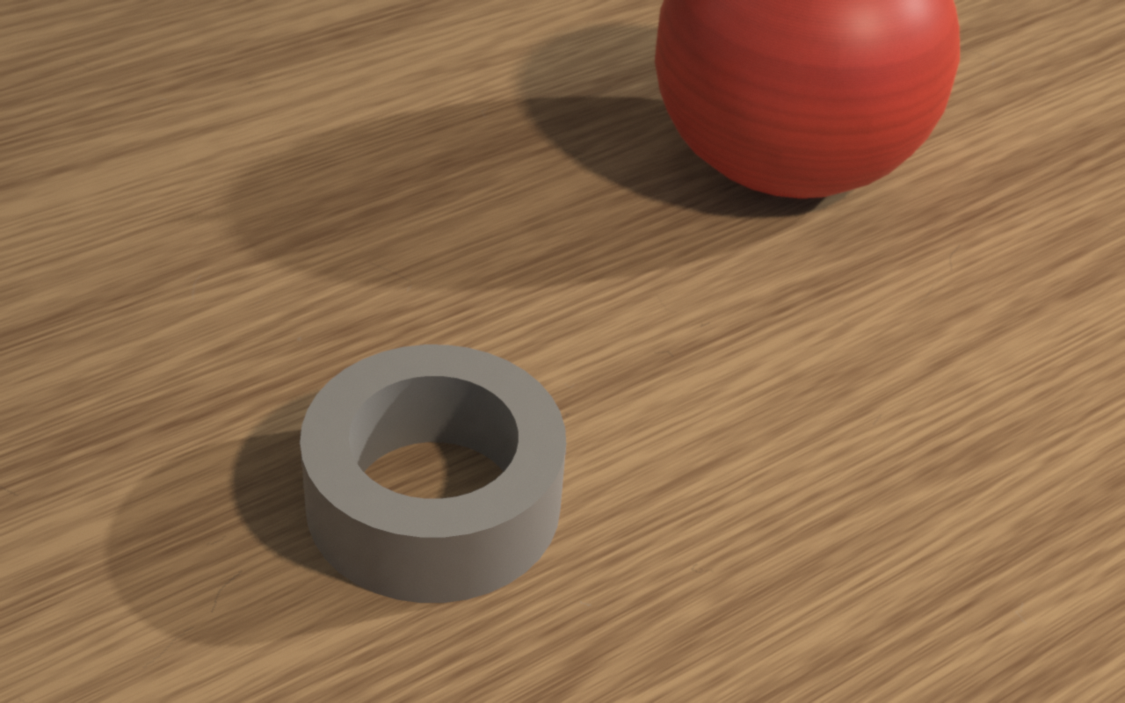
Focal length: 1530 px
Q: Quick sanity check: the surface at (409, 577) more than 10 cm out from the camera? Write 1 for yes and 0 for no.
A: 1
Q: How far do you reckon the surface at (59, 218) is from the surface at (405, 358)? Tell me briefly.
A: roughly 10.8 cm
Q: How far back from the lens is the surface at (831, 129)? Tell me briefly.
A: It's 34.2 cm away.
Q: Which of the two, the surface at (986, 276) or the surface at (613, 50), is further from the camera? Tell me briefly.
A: The surface at (613, 50), I'd say.
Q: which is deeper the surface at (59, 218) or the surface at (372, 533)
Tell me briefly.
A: The surface at (59, 218) lies farther out.
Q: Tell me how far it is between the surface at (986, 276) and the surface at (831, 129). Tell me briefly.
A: Around 5.6 cm, point to point.
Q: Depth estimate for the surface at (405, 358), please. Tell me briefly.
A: Approximately 30.4 cm.
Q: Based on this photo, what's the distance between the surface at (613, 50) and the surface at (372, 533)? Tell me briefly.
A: I'd say 19.8 cm.
